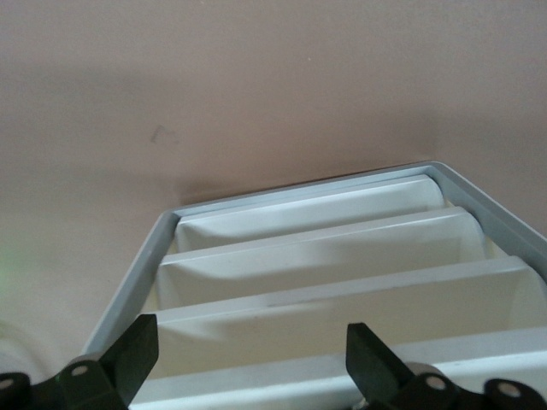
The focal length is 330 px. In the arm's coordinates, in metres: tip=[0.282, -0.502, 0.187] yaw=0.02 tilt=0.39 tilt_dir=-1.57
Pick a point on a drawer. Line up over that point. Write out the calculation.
Drawer: at (282, 389)
Where the gripper would land: (266, 180)
Gap right in the image ≈ 0.014 m
Gap up in the image ≈ -0.009 m
Image right, in the arm's axes = (cos(yaw), sin(yaw)) = (cos(0.02), sin(0.02)) = (1.000, 0.020)
Image up, in the arm's axes = (-sin(yaw), cos(yaw)) = (-0.020, 1.000)
Move = gap right × image right + gap up × image up = 0.014 × (1.000, 0.020) + (-0.009) × (-0.020, 1.000) = (0.014, -0.009) m
New position = tip + move = (0.282, -0.502) + (0.014, -0.009) = (0.296, -0.511) m
Length of the move = √(0.014² + (-0.009)²) = 0.017 m
Lined up before moving (within 0.02 m)? 0.017 < 0.02, so yes
